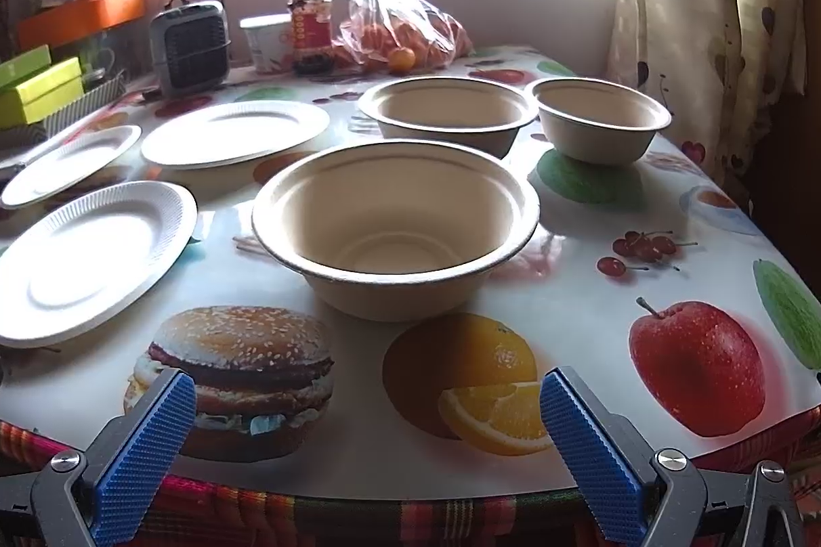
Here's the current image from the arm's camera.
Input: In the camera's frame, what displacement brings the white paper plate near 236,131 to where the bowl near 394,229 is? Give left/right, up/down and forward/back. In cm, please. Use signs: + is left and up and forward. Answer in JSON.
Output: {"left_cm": -14.4, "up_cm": -10.6, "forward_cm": -14.7}
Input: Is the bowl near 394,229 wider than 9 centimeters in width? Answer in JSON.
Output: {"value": true}
